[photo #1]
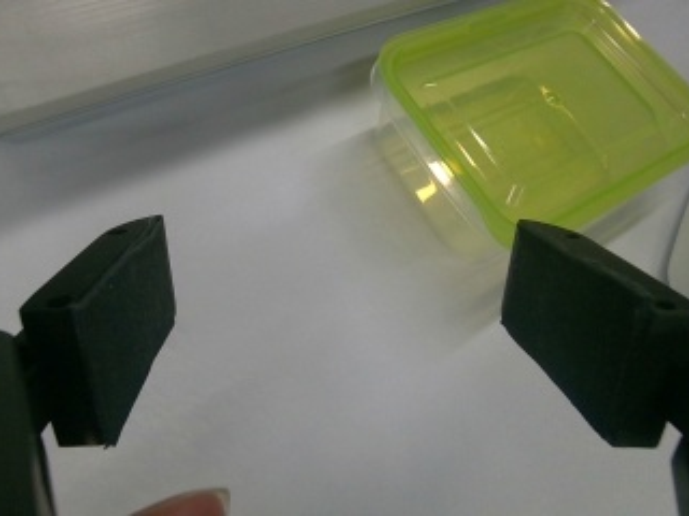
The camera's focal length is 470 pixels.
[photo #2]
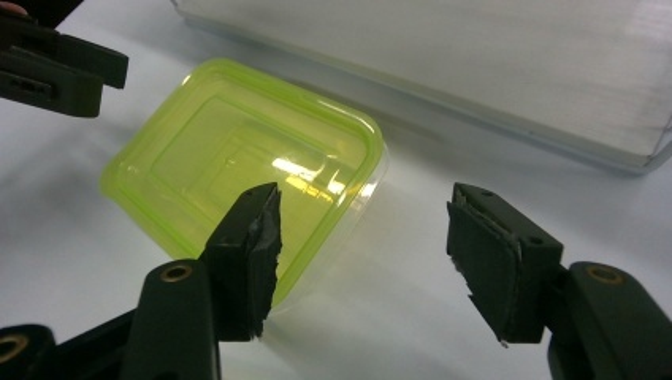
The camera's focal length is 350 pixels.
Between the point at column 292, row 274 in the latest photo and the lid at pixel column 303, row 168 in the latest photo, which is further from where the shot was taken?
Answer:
The lid at pixel column 303, row 168 in the latest photo lies farther out.
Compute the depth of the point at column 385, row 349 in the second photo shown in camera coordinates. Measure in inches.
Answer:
About 6.8 in from the camera.
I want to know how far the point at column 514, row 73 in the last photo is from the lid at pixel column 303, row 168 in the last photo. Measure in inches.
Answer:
It comes to 5.3 in.
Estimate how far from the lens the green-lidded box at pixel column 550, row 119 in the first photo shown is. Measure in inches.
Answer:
Around 9.9 in.
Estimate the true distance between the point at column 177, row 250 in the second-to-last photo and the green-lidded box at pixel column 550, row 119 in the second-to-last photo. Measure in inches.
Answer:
roughly 7.8 in
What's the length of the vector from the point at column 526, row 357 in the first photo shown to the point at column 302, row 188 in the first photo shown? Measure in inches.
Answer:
They're about 5.1 in apart.
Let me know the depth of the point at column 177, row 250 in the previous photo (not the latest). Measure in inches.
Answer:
About 7.6 in.
